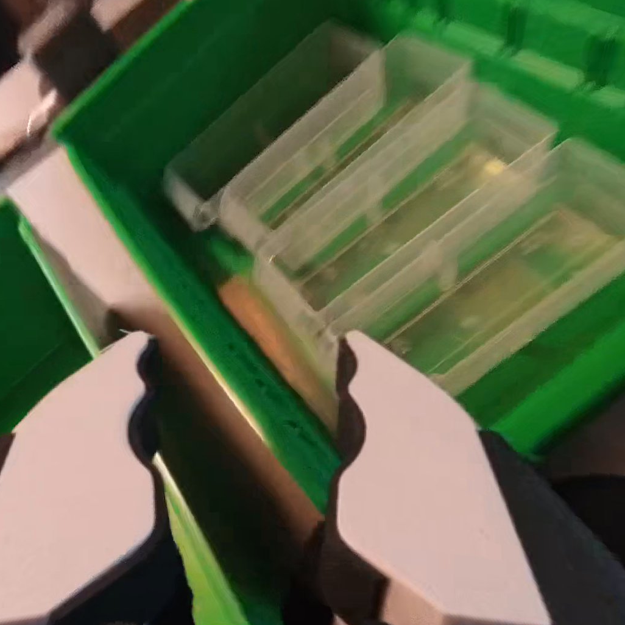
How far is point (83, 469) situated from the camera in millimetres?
76

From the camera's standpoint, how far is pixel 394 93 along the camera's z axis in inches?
13.70

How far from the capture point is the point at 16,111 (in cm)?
52.9

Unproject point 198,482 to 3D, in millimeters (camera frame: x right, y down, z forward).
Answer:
(-66, 99, 265)

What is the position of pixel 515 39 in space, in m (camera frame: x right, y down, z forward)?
(0.094, -0.128, 0.271)

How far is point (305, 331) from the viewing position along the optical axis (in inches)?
10.89

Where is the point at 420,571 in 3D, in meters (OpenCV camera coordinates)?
(0.014, 0.036, 0.065)

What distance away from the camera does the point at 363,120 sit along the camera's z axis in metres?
0.351

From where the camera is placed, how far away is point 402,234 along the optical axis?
307 millimetres

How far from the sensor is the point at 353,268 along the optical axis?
0.305 meters

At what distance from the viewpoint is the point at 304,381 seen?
10.94 inches

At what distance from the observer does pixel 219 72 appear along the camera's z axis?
33.1cm
